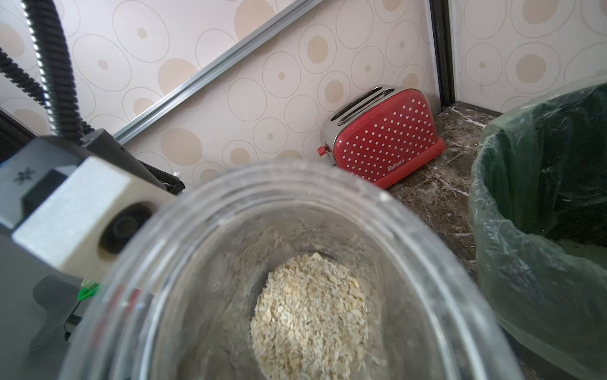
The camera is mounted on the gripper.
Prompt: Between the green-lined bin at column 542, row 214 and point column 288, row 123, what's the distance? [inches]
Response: 21.5

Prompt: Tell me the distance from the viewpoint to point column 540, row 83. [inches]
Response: 18.0

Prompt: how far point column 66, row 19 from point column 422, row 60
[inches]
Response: 33.9

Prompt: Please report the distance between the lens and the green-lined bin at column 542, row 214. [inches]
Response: 10.6

